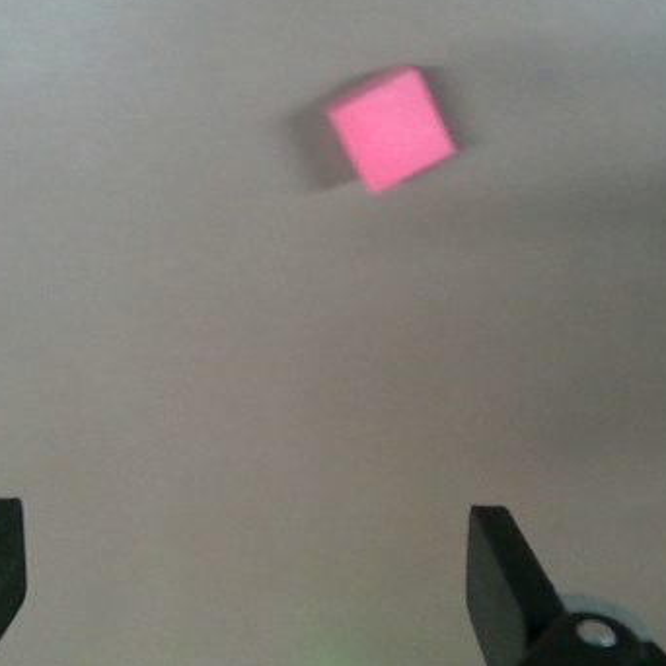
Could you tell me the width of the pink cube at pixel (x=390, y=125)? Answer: 0.062 m
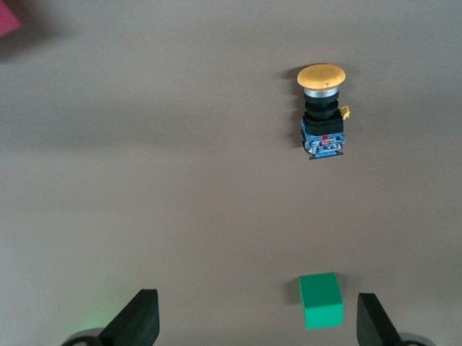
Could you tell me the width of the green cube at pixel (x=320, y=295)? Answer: 0.050 m
